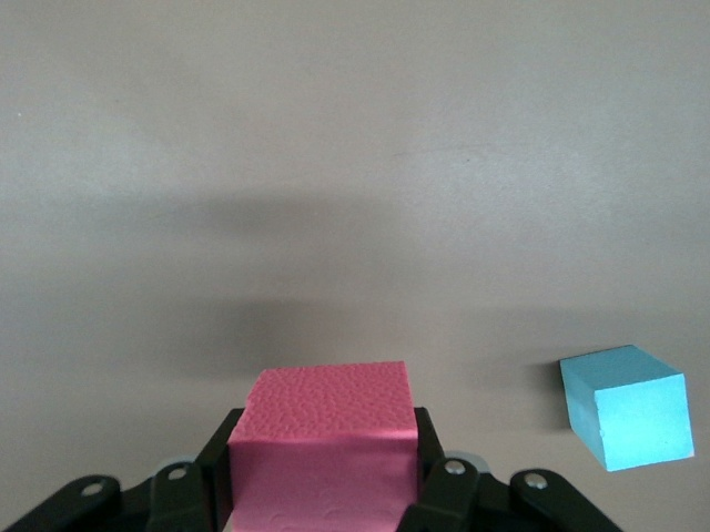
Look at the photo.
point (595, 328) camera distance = 0.335 m.
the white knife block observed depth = No white knife block visible.
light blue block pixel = (626, 403)
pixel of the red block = (321, 437)
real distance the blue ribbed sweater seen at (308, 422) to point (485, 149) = Can't see any blue ribbed sweater.
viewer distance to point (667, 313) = 0.330 m.
